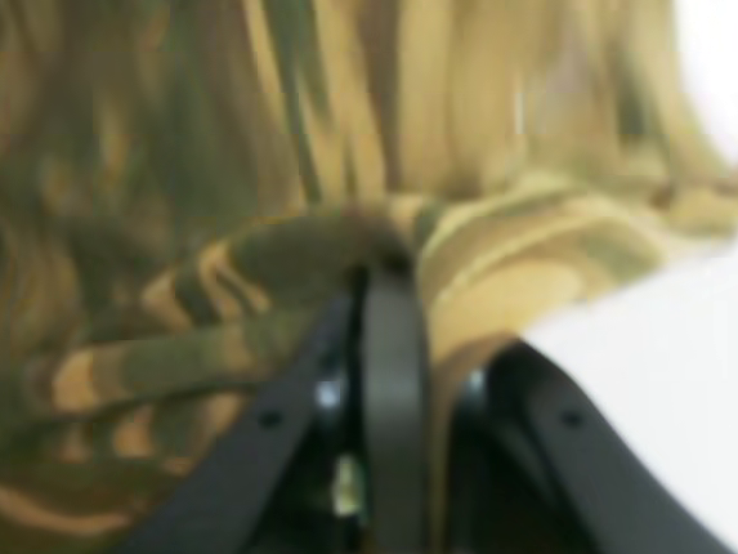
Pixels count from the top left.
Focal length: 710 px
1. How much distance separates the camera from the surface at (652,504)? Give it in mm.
65
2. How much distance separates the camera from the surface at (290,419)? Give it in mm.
83
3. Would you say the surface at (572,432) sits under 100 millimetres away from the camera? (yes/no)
Yes
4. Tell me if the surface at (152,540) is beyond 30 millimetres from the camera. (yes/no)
Yes
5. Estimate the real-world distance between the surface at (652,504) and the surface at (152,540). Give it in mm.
48
